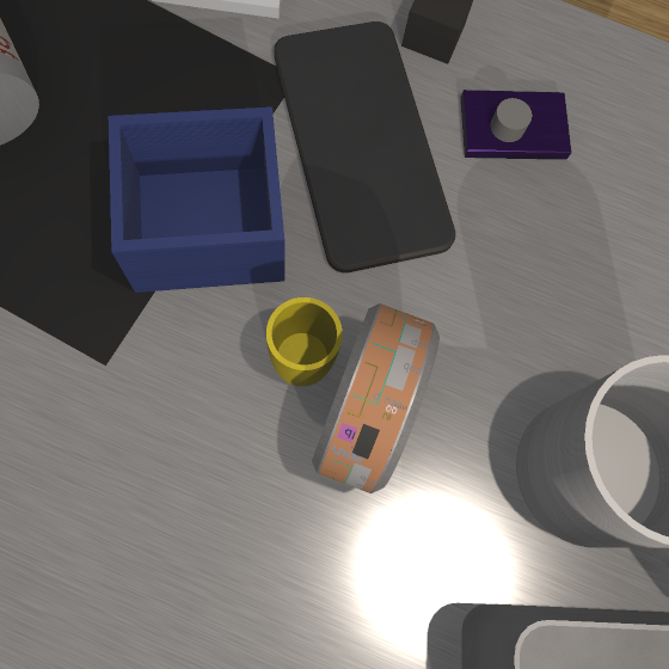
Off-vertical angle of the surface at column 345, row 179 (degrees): 90
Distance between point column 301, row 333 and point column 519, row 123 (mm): 173
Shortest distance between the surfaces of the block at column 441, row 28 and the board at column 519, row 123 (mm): 24
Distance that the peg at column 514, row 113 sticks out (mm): 14
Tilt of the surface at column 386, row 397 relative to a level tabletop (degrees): 10
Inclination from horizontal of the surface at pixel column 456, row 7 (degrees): 0
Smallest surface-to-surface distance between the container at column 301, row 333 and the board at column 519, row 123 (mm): 139
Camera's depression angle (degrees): 73
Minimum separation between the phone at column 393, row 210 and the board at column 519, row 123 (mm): 21
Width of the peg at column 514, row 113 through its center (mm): 20
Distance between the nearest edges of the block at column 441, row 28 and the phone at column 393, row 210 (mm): 4
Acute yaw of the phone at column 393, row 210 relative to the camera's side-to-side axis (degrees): 76
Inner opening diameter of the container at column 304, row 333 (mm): 31
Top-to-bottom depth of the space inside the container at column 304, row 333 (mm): 45
